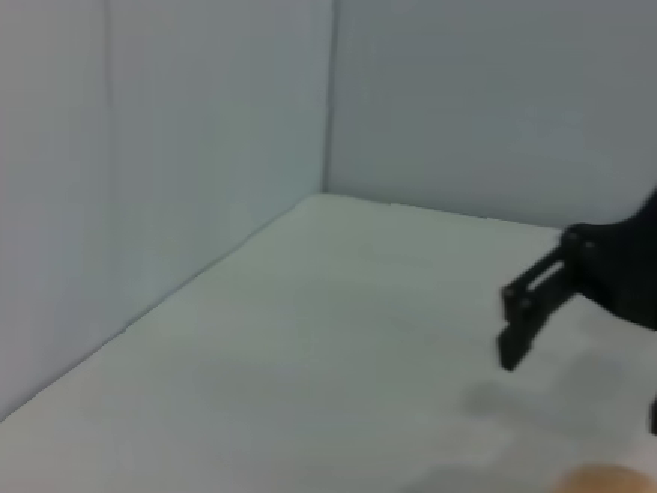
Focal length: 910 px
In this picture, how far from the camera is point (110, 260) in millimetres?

620

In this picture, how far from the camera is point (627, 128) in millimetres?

856

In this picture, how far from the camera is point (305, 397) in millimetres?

584

